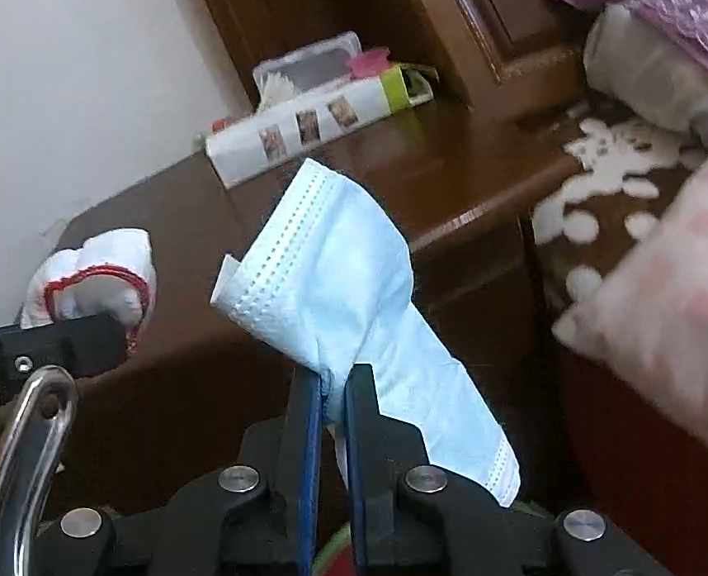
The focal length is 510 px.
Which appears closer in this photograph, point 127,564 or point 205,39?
point 127,564

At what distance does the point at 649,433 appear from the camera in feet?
0.941

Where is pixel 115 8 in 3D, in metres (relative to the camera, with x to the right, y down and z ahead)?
(-0.282, -0.326, 0.484)

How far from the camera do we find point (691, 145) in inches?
13.65

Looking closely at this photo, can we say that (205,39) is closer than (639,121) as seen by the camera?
No

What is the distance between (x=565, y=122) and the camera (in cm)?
44.3

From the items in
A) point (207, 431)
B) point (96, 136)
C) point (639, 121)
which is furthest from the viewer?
point (96, 136)

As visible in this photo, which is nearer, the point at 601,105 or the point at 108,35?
the point at 601,105

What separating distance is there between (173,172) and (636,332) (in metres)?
0.514

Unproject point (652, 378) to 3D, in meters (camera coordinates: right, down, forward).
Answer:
(0.143, 0.046, 0.211)

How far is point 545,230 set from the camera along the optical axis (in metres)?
0.355

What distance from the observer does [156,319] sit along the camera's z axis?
298 millimetres

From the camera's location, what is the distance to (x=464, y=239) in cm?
27.7

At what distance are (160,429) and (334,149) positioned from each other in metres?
0.267

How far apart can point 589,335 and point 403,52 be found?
37.7cm

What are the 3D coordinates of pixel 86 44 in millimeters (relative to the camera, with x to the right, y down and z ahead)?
(-321, -287, 494)

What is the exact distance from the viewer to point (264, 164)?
0.434 m

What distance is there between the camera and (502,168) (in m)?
0.301

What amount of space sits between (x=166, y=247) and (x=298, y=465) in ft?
1.100

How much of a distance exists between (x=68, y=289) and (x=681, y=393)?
251 millimetres

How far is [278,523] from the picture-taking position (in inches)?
2.96

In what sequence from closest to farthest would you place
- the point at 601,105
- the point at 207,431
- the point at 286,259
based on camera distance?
the point at 286,259 → the point at 207,431 → the point at 601,105
